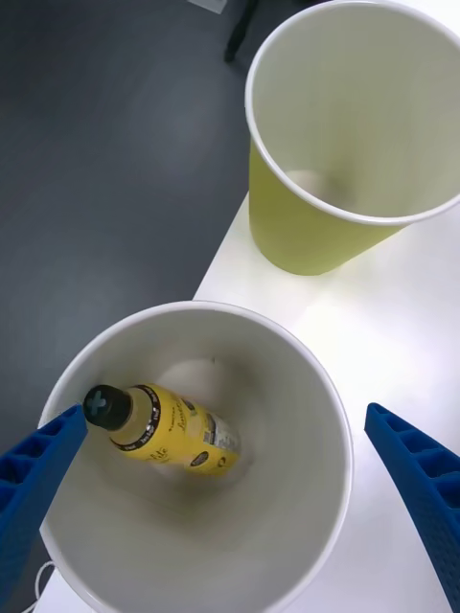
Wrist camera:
Measured from the camera, the gray bin at [326, 537] is 0.241 metres away.
Measured from the camera, the point at [351, 453] is 0.250 metres away.
Of the point at [338, 333] and the point at [97, 141], the one sitting further away is the point at [97, 141].
The point at [187, 475] has a depth from the camera of 0.428 metres.
The vector from the point at [351, 453] to the gray bin at [326, 537] has a length of 0.055 metres.
Between the point at [157, 298] and the point at [405, 33], the one that comes first in depth is the point at [405, 33].
In this image, the depth of the plastic bottle at [157, 431] is roughly 0.282 metres.
